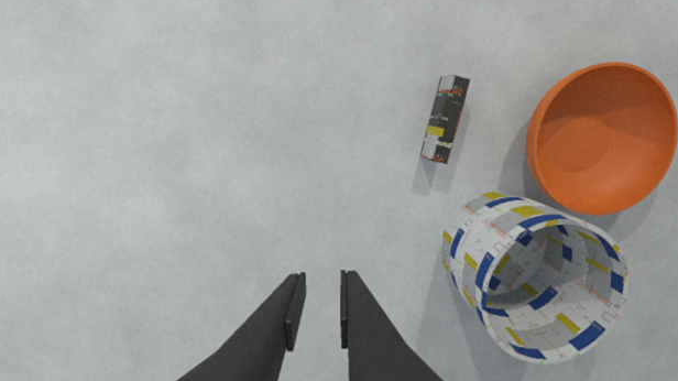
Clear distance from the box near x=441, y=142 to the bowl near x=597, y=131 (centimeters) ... 5.7
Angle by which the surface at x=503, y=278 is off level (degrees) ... 0
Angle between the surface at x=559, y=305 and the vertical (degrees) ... 1
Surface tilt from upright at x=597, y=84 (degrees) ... 53
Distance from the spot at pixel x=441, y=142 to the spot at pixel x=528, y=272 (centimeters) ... 16.2
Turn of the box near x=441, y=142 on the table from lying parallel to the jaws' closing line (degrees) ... 74
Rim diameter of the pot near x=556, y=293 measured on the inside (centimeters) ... 10.0
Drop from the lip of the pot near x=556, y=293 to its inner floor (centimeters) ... 8.5
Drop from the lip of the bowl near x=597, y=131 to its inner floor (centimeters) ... 3.4
